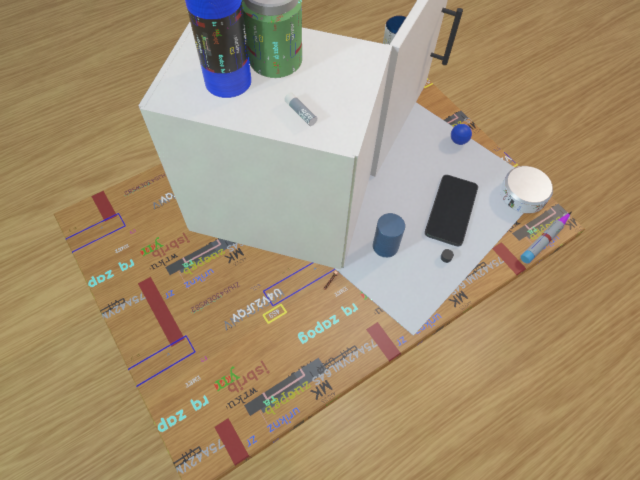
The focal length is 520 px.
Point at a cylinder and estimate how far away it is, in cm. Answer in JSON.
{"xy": [388, 235], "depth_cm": 81.6}
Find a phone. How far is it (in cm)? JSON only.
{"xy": [451, 210], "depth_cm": 91.7}
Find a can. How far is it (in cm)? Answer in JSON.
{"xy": [526, 189], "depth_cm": 90.9}
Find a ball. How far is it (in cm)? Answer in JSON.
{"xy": [461, 134], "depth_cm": 97.0}
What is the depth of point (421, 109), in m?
1.045
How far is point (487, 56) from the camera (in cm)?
225.5
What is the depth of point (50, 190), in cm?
187.0
